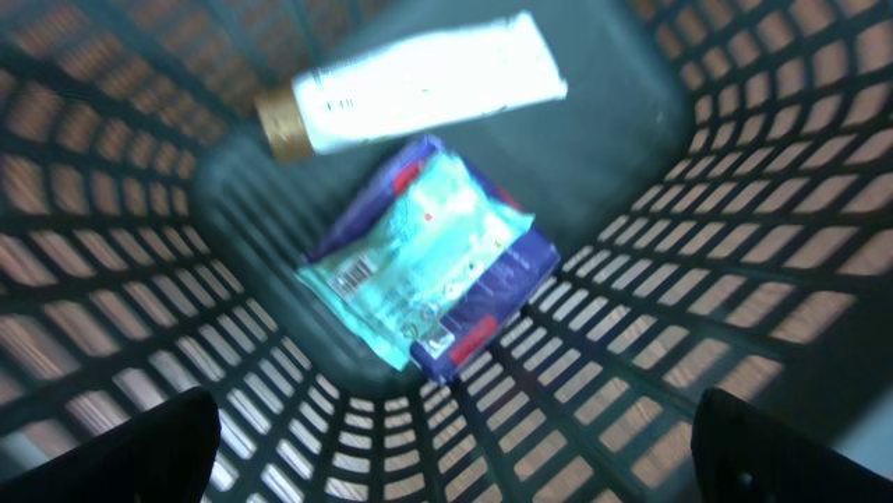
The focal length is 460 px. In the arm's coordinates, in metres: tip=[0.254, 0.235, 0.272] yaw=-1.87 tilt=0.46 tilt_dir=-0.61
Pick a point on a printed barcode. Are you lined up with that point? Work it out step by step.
Printed barcode: pixel (355, 274)
Going straight down, the gripper lands at: (401, 301)
Gap right in the image ≈ -0.028 m
Gap up in the image ≈ 0.016 m
Image right, in the arm's axes = (cos(yaw), sin(yaw)) = (cos(-1.87), sin(-1.87)) = (-0.295, -0.956)
Image up, in the arm's axes = (-sin(yaw), cos(yaw)) = (0.956, -0.295)
Move = gap right · image right + gap up · image up = -0.028 · (-0.295, -0.956) + 0.016 · (0.956, -0.295) = (0.024, 0.022) m
New position = tip + move = (0.254, 0.235) + (0.024, 0.022) = (0.278, 0.257) m
Length of the move = √(0.024² + 0.022²) = 0.033 m
Lined up (within 0.02 m)? 0.033 ≥ 0.02, so no
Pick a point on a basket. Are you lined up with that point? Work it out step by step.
Basket: pixel (699, 176)
Going straight down, the gripper lands at: (401, 301)
Gap right in the image ≈ 0.202 m
Gap up in the image ≈ 0.082 m
Image right, in the arm's axes = (cos(yaw), sin(yaw)) = (cos(-1.87), sin(-1.87)) = (-0.295, -0.956)
Image up, in the arm's axes = (-sin(yaw), cos(yaw)) = (0.956, -0.295)
Move = gap right · image right + gap up · image up = 0.202 · (-0.295, -0.956) + 0.082 · (0.956, -0.295) = (0.019, -0.217) m
New position = tip + move = (0.254, 0.235) + (0.019, -0.217) = (0.273, 0.018) m
Length of the move = √(0.019² + (-0.217)²) = 0.218 m
Lined up (within 0.02 m)? 0.218 ≥ 0.02, so no
